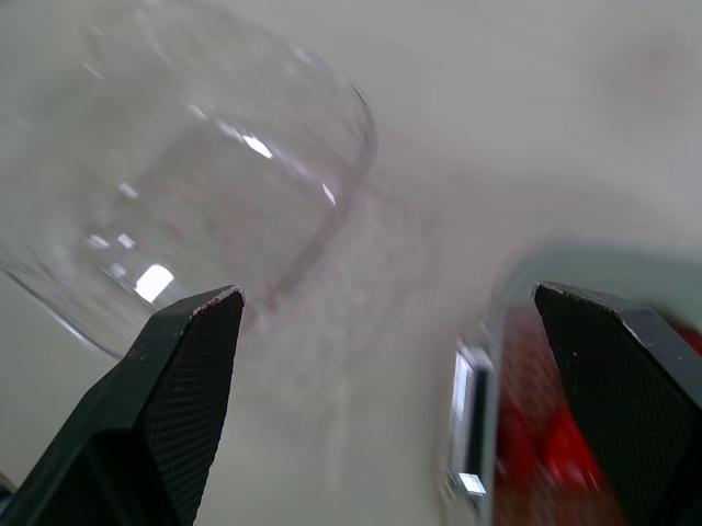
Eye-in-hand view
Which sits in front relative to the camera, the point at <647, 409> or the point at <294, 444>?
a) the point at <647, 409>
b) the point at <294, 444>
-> a) the point at <647, 409>
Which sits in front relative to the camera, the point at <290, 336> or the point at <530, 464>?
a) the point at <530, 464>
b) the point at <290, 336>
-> a) the point at <530, 464>
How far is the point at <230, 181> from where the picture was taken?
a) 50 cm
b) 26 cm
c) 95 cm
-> b) 26 cm
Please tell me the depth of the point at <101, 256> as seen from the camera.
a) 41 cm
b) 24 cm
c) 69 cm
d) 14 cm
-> b) 24 cm
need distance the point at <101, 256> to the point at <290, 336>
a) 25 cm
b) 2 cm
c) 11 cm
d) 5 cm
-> c) 11 cm
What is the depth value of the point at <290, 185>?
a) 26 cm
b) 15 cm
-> a) 26 cm
